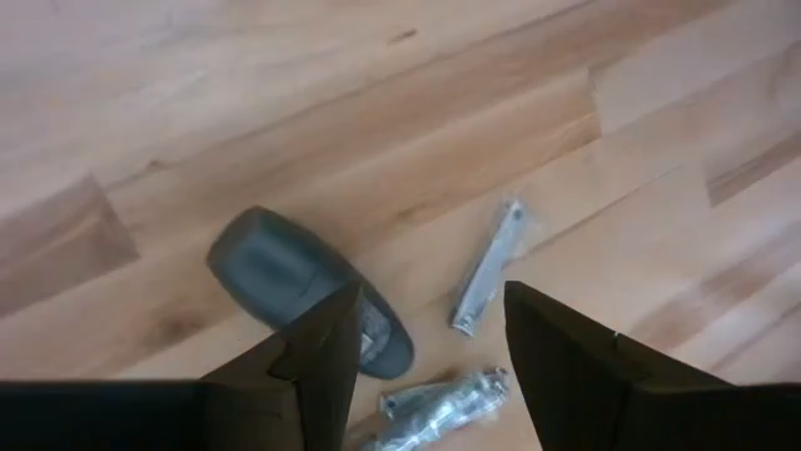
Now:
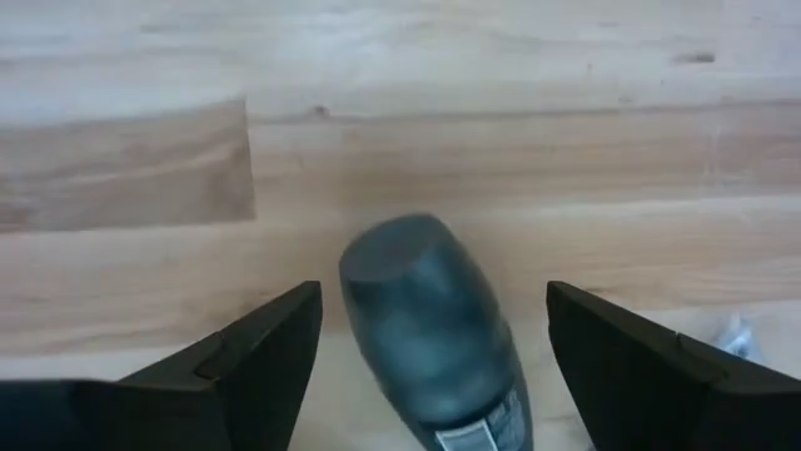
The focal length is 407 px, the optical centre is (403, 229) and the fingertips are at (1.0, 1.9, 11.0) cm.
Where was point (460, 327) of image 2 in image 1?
[297, 269]
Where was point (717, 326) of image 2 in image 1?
[499, 204]
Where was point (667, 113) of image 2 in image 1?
[400, 77]
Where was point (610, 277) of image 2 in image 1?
[414, 198]
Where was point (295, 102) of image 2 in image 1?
[133, 163]
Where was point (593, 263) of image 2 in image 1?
[398, 193]
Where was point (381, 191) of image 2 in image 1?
[223, 201]
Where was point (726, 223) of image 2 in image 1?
[471, 135]
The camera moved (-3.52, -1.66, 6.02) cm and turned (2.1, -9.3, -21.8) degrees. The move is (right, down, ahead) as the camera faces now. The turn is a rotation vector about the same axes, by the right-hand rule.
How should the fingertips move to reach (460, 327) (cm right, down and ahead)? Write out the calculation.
Match in image 1: (297, 269)
Lens distortion: small
With the camera's turn undone = (297, 269) rotated by (-2.1, 9.3, 21.8) degrees = (354, 253)
Disparity in x = 354 - 460 = -106 px
Pixels from centre = 354 - 403 = -49 px
Depth = (focal length × move right - pixels from centre × move ahead) / disparity = (407 × (-3.52) - (-49) × 6.02) / (-106) = (-1432.64 - (-294.98)) / (-106) = -1137.66 / (-106) = 10.7 cm
Right of the camera = (x - centre x) × depth / focal length = (460 - 403) × 10.7 / 407 = 1.5 cm
Down from the camera = (y - centre y) × depth / focal length = (327 - 229) × 10.7 / 407 = 2.6 cm
From the fingertips = (right, down, depth) - fingertips = (1.5, 2.6, 10.7) - (1.0, 1.9, 11.0) = (0.5, 0.7, -0.3) cm
If I closed now, would that point be between the fingertips? yes
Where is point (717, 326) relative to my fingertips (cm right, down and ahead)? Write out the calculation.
Match in image 1: (499, 204)
Lens distortion: small
With the camera's turn undone = (499, 204) rotated by (-2.1, 9.3, 21.8) degrees = (570, 270)
Disparity in x = 570 - 717 = -147 px
Pixels from centre = 570 - 403 = 167 px
Depth = (focal length × move right - pixels from centre × move ahead) / disparity = (407 × (-3.52) - 167 × 6.02) / (-147) = (-1432.64 - 1005.34) / (-147) = -2437.98 / (-147) = 16.6 cm
Right of the camera ≈ 13.0 cm
Down from the camera ≈ 4.0 cm
From the fingertips = (right, down, depth) - fingertips = (13.0, 4.0, 16.6) - (1.0, 1.9, 11.0) = (12.0, 2.1, 5.6) cm
If I closed now, would that point be between the fingertips? no
